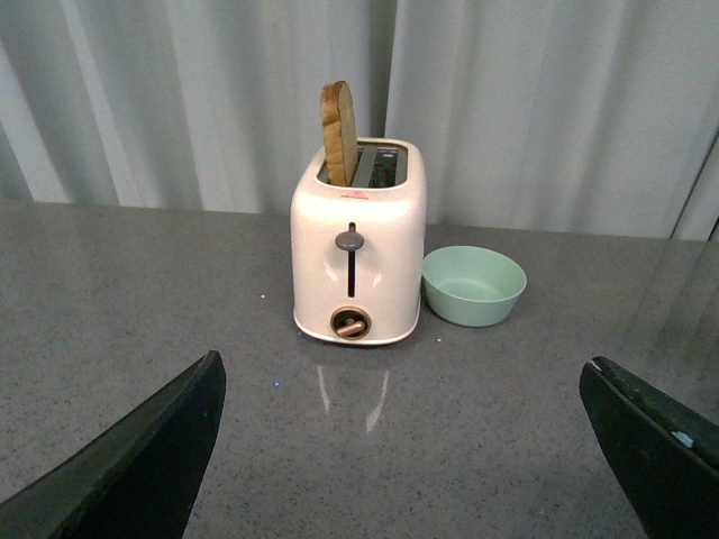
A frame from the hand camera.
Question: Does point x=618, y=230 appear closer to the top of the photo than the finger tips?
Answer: Yes.

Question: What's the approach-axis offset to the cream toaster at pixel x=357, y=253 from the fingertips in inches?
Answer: That'd be 10.7 inches.

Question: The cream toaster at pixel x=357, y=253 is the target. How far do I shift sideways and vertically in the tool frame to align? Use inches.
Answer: Shift 0.4 inches to the left and 4.3 inches down.

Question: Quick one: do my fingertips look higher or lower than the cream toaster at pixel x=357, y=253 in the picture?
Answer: In the picture, the fingertips appear lower than the cream toaster at pixel x=357, y=253.

